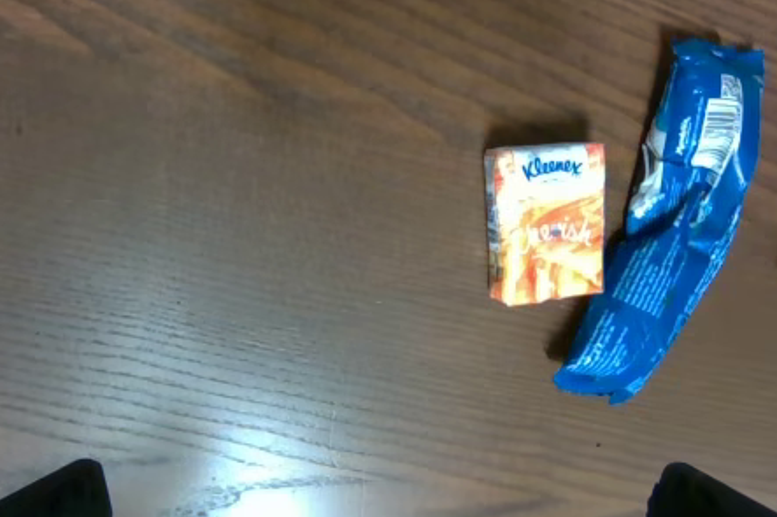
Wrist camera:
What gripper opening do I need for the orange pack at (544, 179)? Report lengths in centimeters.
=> 5.5 centimeters
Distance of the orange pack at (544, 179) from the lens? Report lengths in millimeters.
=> 259 millimeters
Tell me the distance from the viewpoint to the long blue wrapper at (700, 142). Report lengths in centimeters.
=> 27.0 centimeters
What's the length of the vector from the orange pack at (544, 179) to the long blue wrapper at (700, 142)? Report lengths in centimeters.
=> 8.1 centimeters
